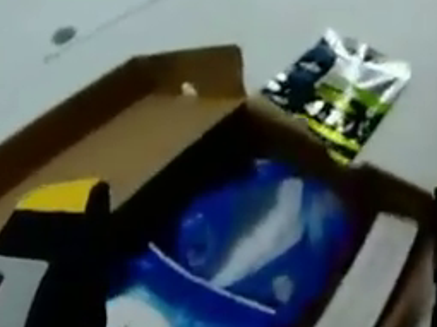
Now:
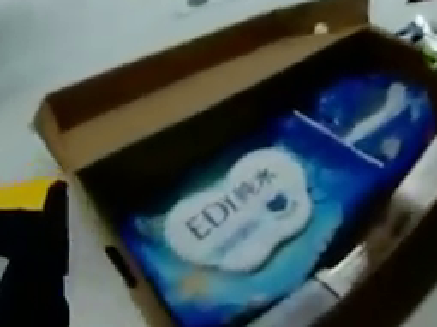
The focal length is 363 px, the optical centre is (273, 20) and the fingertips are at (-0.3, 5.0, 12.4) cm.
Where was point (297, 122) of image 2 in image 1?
[154, 261]
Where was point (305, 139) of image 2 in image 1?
[169, 283]
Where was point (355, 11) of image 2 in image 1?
[227, 75]
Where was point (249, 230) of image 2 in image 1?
out of view
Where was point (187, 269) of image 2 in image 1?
out of view
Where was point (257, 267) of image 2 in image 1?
out of view
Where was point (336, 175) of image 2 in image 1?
out of view
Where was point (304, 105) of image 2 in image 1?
[162, 234]
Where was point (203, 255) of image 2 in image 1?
out of view
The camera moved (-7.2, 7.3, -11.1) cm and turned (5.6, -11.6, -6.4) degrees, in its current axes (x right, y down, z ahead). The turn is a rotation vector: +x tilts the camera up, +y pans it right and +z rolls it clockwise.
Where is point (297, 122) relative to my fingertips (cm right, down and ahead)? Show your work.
Match in image 1: (154, 261)
Lens distortion: too large to triangulate
Estimated depth ≈ 28.5 cm
Right of the camera ≈ 1.9 cm
Down from the camera ≈ 8.3 cm
Offset = (right, down, depth) − fingertips = (1.9, 8.3, 28.5) − (-0.3, 5.0, 12.4) = (2.2, 3.3, 16.1) cm
Between the fingers? no
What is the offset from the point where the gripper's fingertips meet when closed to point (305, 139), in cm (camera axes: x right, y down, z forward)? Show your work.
Match in image 1: (169, 283)
Lens distortion: too large to triangulate
Estimated depth ≈ 27.4 cm
Right of the camera ≈ 2.6 cm
Down from the camera ≈ 9.4 cm
Offset = (right, down, depth) − fingertips = (2.6, 9.4, 27.4) − (-0.3, 5.0, 12.4) = (2.9, 4.4, 15.0) cm
Between the fingers? no
